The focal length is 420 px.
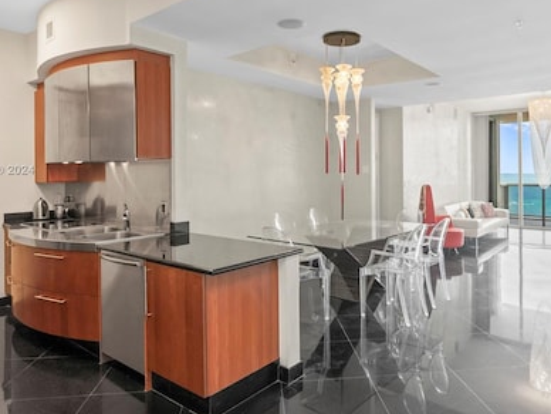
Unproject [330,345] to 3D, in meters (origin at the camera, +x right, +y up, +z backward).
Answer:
(0.45, -1.10, -3.48)

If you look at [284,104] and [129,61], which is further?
[284,104]

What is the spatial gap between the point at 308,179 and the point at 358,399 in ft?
14.0

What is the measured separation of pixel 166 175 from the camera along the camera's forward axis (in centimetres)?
382

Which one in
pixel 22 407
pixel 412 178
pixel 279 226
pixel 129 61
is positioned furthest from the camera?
pixel 412 178

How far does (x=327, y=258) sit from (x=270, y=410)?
5.99 ft

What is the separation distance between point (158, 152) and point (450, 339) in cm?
288

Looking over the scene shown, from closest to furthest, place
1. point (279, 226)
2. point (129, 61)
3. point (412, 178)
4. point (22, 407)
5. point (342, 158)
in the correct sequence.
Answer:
point (22, 407), point (129, 61), point (342, 158), point (279, 226), point (412, 178)

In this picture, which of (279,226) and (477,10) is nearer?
(477,10)

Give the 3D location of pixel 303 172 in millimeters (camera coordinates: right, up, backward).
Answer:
(443, 544, -6513)

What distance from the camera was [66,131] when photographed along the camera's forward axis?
395 centimetres

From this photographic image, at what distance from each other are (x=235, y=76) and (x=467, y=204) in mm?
5375

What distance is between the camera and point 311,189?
6.71 metres

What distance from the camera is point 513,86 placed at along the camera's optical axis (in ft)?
17.7

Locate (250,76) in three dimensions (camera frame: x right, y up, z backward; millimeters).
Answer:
(-295, 1603, -5056)

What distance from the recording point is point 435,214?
7.04 m

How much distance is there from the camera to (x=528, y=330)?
11.7ft

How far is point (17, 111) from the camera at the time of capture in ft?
15.1

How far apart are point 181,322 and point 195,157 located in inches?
103

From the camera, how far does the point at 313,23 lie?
312 centimetres

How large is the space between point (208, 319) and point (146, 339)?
623 mm

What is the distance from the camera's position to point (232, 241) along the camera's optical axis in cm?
333

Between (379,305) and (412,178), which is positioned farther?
(412,178)
